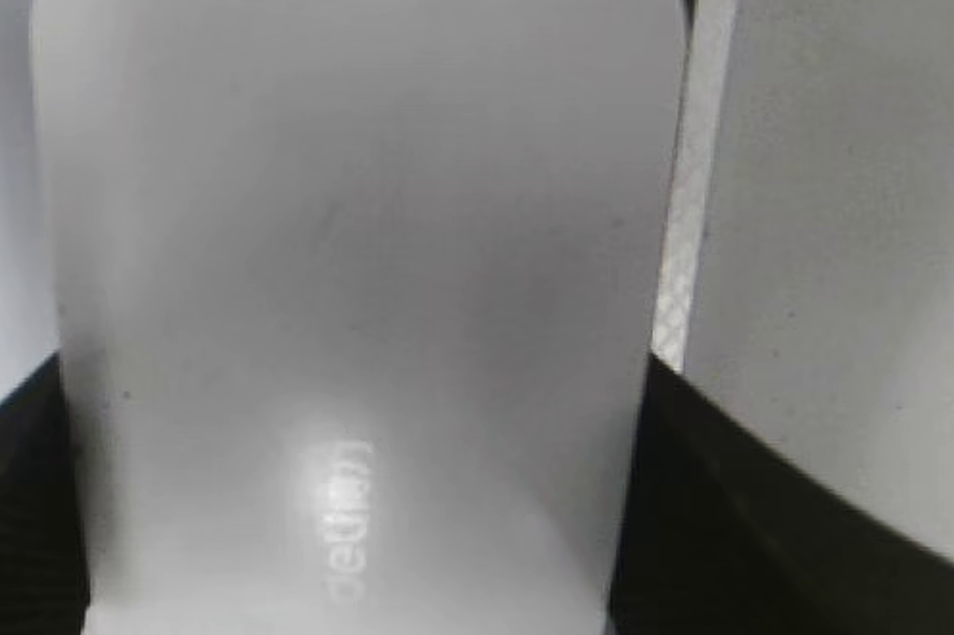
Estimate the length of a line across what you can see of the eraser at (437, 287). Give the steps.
True size ≈ 5.9 cm
Endpoints: (56, 287), (655, 287)
Size in the image = 655 - 56 = 599 px
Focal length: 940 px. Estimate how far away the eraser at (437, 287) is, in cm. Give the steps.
Depth = focal length · true size / size in the image = 940 · 5.9 / 599 = 9.3 cm
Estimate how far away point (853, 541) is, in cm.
7.4
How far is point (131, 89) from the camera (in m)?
0.09
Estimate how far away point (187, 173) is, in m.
0.09
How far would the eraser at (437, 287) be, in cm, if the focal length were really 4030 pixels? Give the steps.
Depth = focal length · true size / size in the image = 4030 · 5.9 / 599 = 39.7 cm
